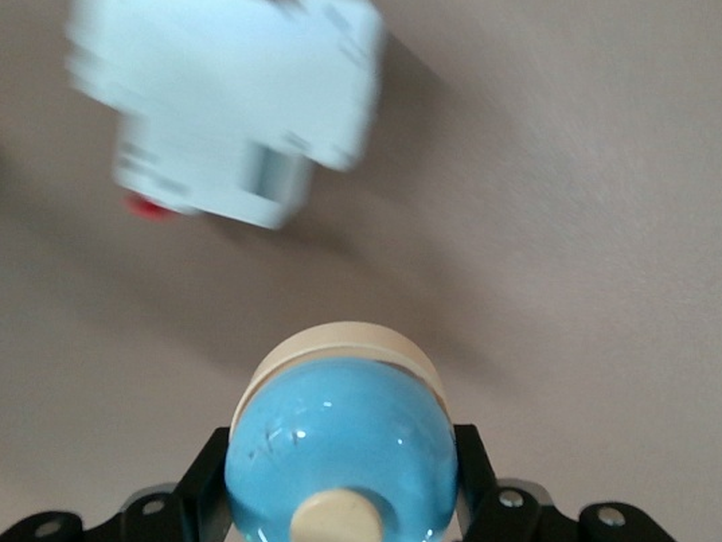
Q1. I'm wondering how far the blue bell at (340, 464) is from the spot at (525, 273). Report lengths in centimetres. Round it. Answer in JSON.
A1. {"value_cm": 10}

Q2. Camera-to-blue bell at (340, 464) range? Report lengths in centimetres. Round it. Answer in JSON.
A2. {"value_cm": 12}

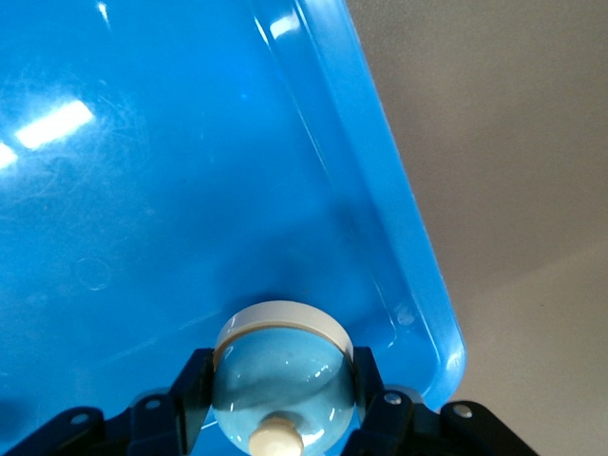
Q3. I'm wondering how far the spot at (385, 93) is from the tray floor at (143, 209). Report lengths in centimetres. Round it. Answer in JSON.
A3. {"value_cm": 11}

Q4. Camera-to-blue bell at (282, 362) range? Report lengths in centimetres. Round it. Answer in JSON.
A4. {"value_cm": 13}

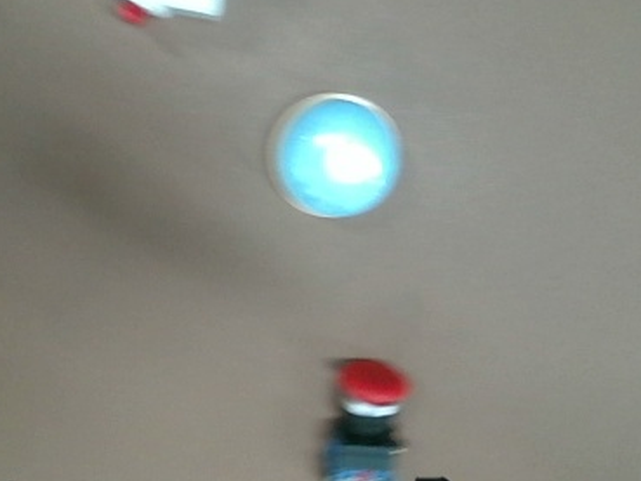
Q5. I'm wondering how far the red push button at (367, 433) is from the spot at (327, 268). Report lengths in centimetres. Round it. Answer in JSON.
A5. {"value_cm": 9}

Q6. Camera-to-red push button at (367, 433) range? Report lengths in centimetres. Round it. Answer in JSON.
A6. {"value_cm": 37}

